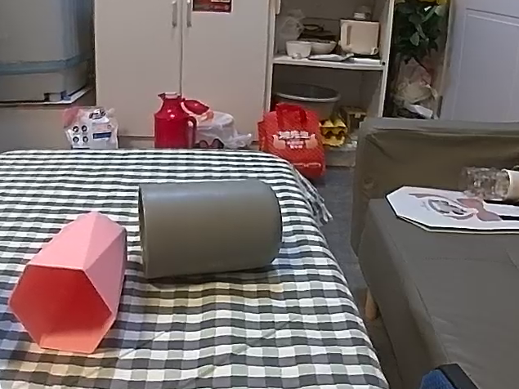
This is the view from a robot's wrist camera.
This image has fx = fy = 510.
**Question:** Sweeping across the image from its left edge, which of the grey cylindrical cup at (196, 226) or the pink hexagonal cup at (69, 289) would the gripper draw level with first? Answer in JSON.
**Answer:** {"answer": "the pink hexagonal cup"}

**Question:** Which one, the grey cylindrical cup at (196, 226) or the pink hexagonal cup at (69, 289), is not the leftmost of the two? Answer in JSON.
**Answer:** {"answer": "the grey cylindrical cup"}

